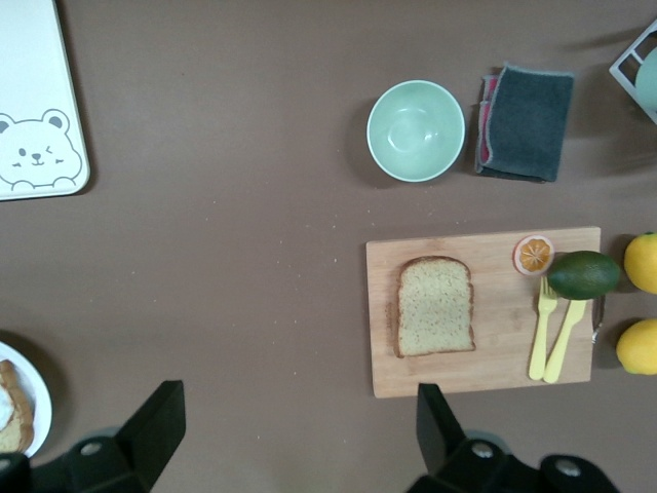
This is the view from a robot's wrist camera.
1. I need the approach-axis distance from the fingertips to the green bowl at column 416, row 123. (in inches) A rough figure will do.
15 in.
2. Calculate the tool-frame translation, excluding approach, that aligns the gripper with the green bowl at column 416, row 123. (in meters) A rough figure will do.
0.13 m right, 0.18 m up.
